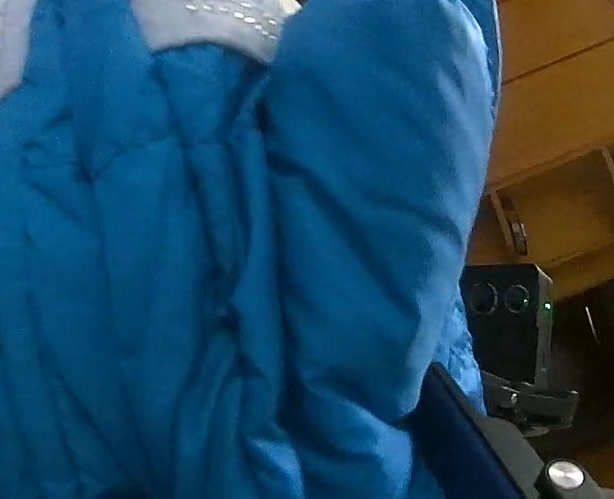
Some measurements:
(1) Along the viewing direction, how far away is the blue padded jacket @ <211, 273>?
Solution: The camera is 3.0 inches from the blue padded jacket @ <211, 273>.
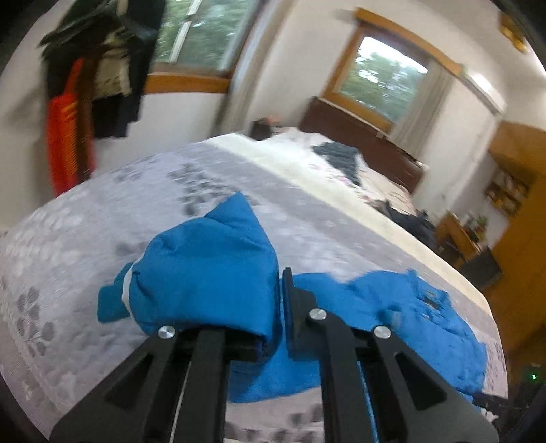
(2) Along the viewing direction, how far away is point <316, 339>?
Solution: The camera is 2.7 inches from point <316, 339>.
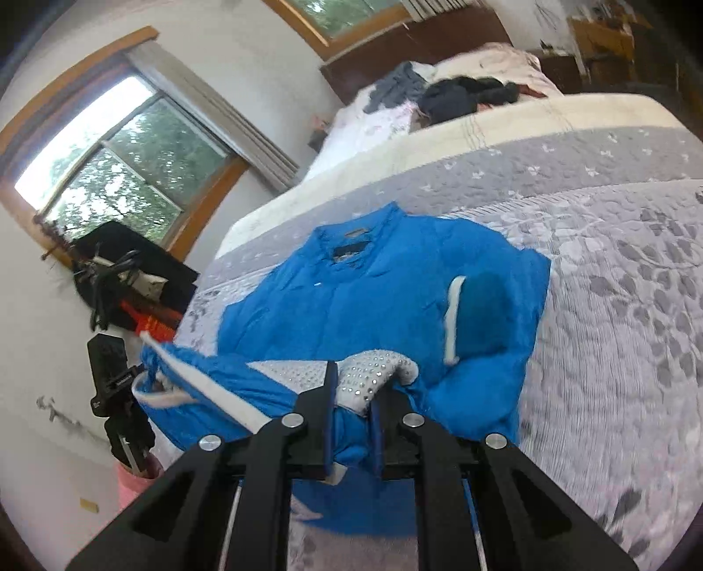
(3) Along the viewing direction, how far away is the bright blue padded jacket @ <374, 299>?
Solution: The camera is 11.6 inches from the bright blue padded jacket @ <374, 299>.
